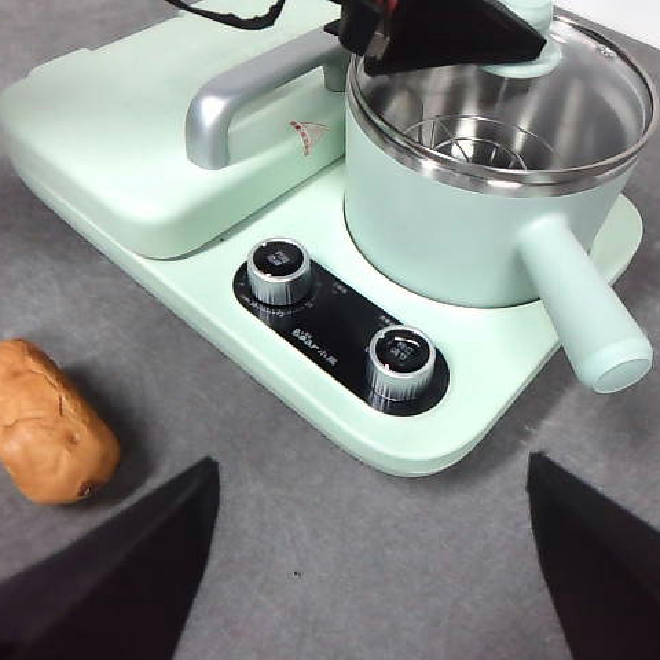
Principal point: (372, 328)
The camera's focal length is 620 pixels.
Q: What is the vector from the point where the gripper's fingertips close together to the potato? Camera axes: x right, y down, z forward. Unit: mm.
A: (-167, 8, 174)
